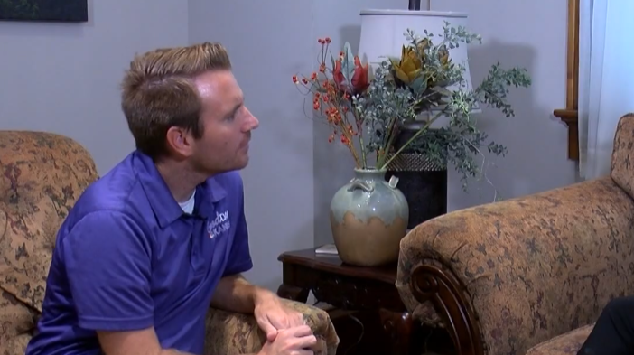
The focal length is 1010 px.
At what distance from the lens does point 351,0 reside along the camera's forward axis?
3.38 m

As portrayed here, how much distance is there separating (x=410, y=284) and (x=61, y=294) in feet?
2.55

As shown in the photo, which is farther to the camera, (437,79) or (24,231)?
(437,79)

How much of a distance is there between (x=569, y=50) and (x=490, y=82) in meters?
0.42

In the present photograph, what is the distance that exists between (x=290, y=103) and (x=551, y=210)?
4.14 ft

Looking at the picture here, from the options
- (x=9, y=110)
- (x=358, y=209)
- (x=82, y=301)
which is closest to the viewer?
(x=82, y=301)

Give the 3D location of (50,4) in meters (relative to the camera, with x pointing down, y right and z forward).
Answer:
(-0.54, -0.83, 3.30)

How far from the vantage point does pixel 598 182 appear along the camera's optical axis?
103 inches

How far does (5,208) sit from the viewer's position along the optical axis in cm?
211

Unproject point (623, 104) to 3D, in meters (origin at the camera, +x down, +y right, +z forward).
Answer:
(-0.22, 0.90, 2.93)

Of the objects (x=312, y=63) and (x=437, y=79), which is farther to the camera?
(x=312, y=63)

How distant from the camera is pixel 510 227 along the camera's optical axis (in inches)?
87.5

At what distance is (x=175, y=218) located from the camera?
6.04 feet

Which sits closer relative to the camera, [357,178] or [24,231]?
[24,231]

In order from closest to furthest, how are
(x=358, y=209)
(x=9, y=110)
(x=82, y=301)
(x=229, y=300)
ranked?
(x=82, y=301)
(x=229, y=300)
(x=358, y=209)
(x=9, y=110)

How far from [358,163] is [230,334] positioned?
91cm

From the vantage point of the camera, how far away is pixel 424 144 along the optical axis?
2820 mm

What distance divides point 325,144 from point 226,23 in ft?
1.91

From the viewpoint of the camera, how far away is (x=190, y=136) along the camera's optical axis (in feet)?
6.03

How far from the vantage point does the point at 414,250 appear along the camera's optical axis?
2.20 metres

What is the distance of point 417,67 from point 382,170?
29 cm

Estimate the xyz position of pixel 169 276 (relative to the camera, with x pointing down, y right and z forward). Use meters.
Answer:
(0.18, -0.26, 1.83)

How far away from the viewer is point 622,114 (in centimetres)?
294
